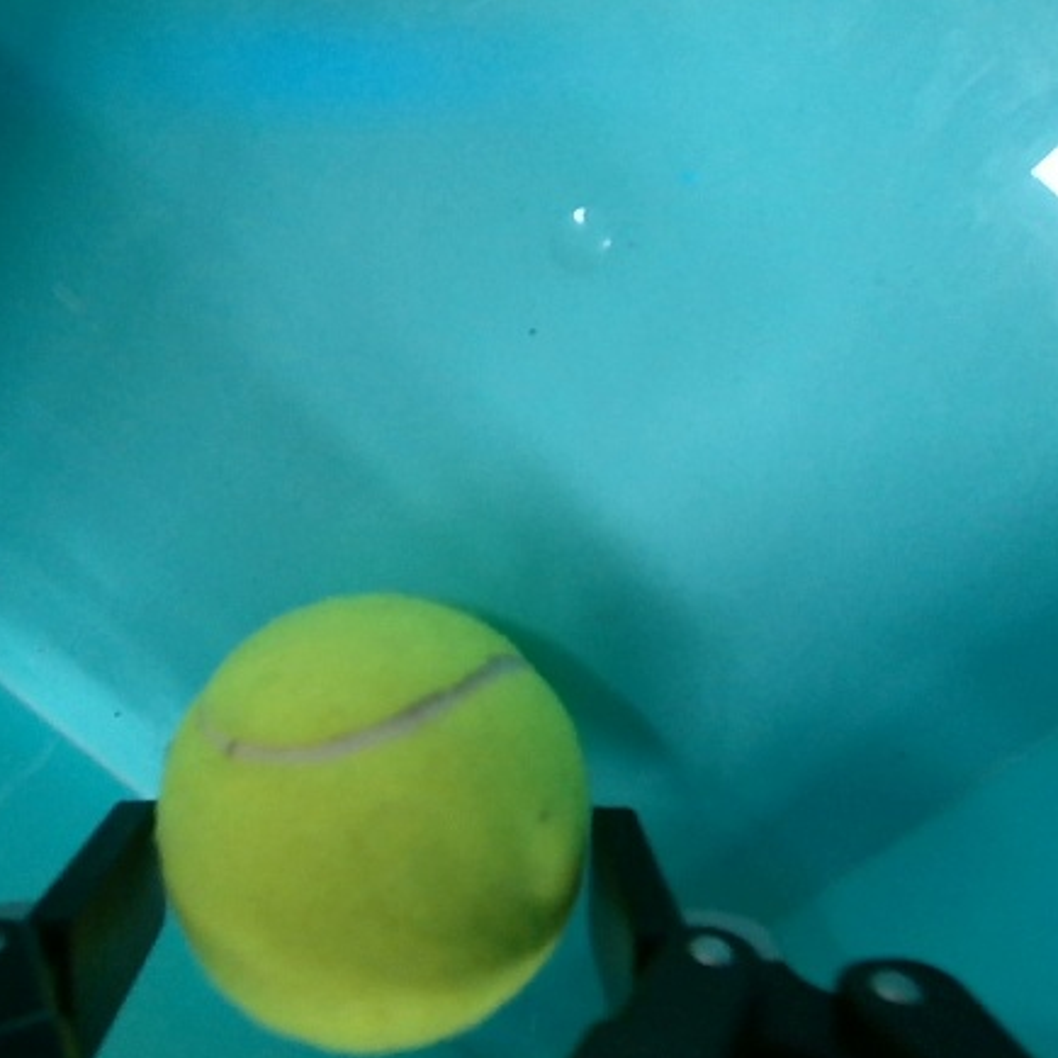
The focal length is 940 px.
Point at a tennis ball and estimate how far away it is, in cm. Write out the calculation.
Position in the image: (375, 796)
Endpoints: (156, 823), (587, 823)
Size in pixels = 587 − 156 = 431 px
Physical size ≈ 6.5 cm
Depth = focal length × physical size / size in pixels = 940 × 6.5 / 431 = 14.2 cm
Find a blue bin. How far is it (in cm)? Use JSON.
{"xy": [689, 297], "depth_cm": 14.1}
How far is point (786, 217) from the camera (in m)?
0.134
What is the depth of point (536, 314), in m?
0.147
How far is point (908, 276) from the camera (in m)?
0.133
